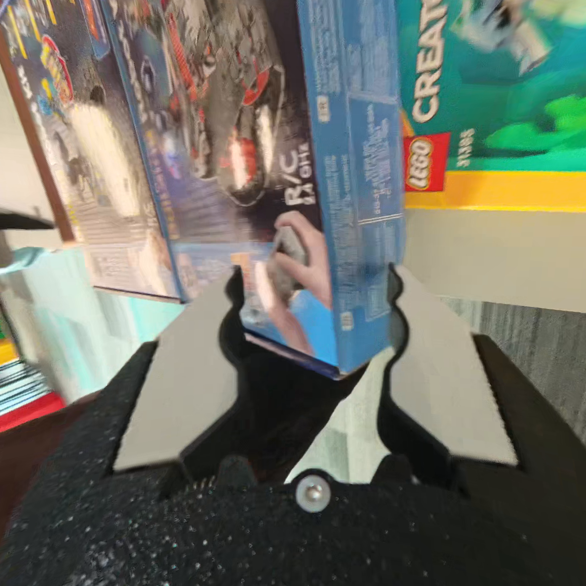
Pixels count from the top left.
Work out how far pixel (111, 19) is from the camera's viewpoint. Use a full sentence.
From where the picture was taken, pixel (111, 19) is about 21.0 cm away.
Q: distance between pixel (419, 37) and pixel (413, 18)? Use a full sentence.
The segment joining pixel (419, 37) and pixel (413, 18) has a length of 0.8 cm.
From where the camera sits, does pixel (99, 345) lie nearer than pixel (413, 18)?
no
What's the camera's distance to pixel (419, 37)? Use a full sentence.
Pixel (419, 37) appears at a camera distance of 13.3 cm.
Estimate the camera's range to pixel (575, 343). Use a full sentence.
The picture puts pixel (575, 343) at a depth of 70.8 cm.
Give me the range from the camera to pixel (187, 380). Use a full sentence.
The camera is separated from pixel (187, 380) by 7.9 cm.
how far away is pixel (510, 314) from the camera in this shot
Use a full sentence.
Pixel (510, 314) has a depth from the camera of 78.1 cm.
